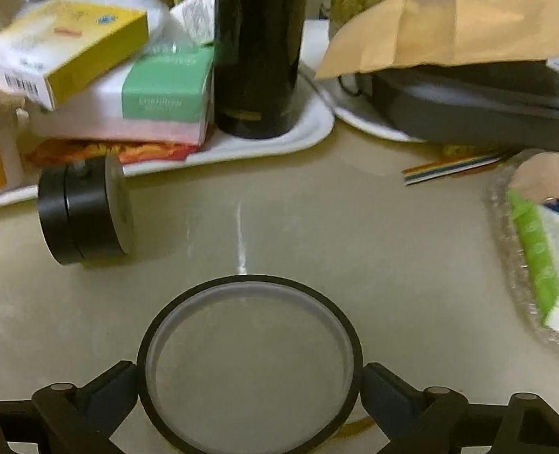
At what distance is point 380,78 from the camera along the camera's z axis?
11.29 inches

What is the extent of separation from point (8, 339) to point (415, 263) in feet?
0.79

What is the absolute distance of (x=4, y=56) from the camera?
219mm

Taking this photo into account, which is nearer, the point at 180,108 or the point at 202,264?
the point at 202,264

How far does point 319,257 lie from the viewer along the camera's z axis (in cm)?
23.6

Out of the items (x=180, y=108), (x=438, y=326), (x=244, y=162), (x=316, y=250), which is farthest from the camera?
(x=244, y=162)

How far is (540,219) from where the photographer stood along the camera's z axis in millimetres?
223

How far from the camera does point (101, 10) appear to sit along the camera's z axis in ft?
0.85

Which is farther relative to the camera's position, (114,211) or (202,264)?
(202,264)

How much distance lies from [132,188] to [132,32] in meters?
0.12

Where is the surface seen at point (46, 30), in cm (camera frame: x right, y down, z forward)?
(-16.7, -15.2, 23.8)

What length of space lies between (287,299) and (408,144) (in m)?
0.23

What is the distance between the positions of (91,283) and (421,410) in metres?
0.19

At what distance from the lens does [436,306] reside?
0.712 ft

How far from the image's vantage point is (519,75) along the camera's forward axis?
27.0 cm

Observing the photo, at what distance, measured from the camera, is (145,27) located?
0.870ft

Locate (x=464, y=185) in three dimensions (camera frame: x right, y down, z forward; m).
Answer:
(0.149, -0.036, 0.302)
